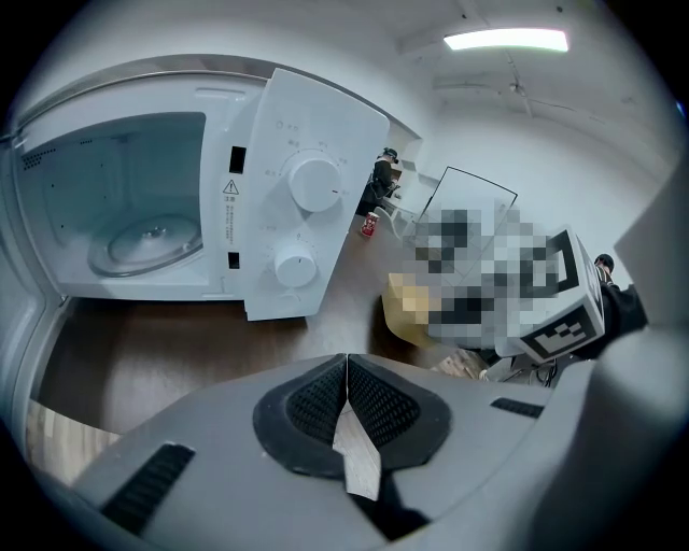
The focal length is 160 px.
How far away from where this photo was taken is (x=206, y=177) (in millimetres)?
100

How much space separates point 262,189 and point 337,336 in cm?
20.9

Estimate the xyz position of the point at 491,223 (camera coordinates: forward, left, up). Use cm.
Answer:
(170.8, -196.7, 70.1)

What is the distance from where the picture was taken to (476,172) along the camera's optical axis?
1.880 meters

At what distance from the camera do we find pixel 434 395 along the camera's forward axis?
0.050 meters

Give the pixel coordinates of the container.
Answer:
[401,313]

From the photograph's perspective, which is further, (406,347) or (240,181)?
(406,347)

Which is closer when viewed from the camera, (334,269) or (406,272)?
(334,269)

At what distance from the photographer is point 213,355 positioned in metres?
0.146

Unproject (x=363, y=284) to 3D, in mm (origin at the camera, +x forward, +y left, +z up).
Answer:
(363, -39, -22)

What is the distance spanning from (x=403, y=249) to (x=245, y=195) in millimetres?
678

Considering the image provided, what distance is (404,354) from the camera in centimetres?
24.9

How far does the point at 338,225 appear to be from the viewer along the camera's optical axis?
0.490ft

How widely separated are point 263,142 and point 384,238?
671 millimetres

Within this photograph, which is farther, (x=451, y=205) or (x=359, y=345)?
(x=451, y=205)

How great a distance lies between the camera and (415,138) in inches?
101.87

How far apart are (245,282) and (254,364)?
98mm

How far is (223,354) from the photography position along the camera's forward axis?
0.501ft
